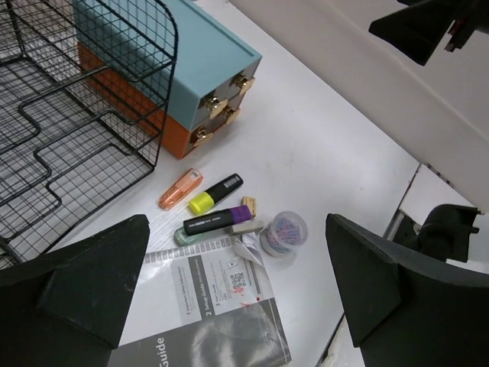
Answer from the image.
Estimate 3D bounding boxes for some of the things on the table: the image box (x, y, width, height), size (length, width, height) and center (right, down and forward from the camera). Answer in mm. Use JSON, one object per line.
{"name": "clear plastic container", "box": [260, 211, 48, 47], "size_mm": [57, 56, 53], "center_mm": [58, 84, 469]}
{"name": "yellow black highlighter", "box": [189, 174, 55, 42], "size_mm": [104, 28, 17], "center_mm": [-45, 17, 490]}

